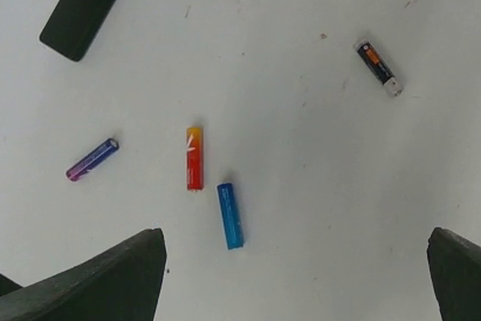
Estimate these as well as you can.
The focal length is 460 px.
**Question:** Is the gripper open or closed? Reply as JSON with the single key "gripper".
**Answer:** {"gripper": "open"}

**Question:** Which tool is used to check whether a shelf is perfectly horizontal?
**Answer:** A spirit level

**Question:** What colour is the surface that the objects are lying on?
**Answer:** Off-white

**Question:** Estimate the distance from the fingertips to the spot near <93, 7>.
**Answer:** I'd put it at 289 mm.

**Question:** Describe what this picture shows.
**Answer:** Several small cylinders that look like batteries lie scattered on a pale surface, with a dark object at the upper left edge and dark gripper fingers at the lower corners.

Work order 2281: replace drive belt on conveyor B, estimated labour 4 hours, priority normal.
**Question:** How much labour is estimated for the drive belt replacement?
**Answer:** 4 hours

